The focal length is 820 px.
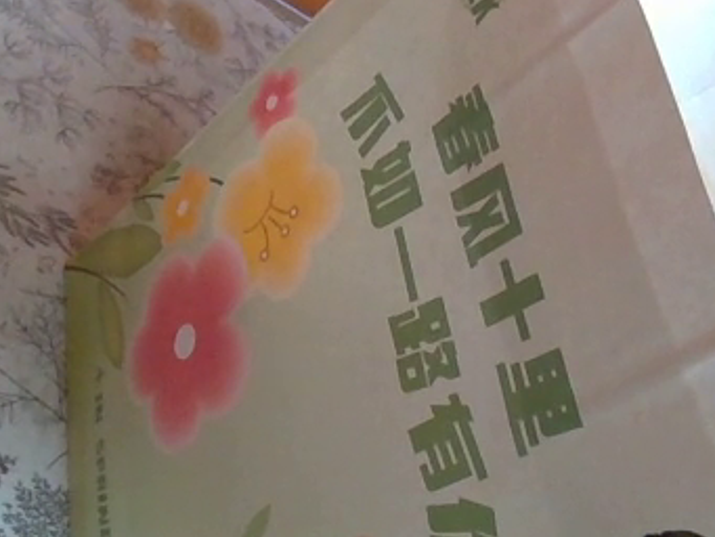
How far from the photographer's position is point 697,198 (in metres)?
0.16

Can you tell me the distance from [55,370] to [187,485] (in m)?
0.12

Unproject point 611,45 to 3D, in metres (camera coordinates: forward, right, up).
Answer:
(0.178, 0.052, 0.046)

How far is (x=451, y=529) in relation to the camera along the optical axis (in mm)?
180

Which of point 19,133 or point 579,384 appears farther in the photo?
point 19,133

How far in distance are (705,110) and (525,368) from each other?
0.15 m

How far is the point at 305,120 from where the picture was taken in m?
0.25

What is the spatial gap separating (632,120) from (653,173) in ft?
0.04

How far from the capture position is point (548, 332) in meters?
0.17

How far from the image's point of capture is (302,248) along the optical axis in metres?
0.24

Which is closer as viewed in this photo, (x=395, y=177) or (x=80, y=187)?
(x=395, y=177)

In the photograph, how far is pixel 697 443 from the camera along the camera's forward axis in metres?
0.14

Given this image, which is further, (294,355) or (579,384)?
(294,355)

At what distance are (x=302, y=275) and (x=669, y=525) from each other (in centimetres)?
12.0

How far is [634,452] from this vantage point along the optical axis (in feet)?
0.50

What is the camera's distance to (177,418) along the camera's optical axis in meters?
0.26

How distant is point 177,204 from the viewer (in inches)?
11.58

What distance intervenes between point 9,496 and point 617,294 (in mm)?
239

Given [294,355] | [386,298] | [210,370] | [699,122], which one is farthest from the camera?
[699,122]

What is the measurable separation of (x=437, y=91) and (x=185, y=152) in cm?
12.1

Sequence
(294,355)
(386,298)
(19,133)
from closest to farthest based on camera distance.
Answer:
(386,298), (294,355), (19,133)

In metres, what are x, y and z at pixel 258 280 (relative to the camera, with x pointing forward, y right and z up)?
(0.248, -0.030, -0.004)

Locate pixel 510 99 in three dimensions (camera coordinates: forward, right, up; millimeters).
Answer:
(195, 35, 39)
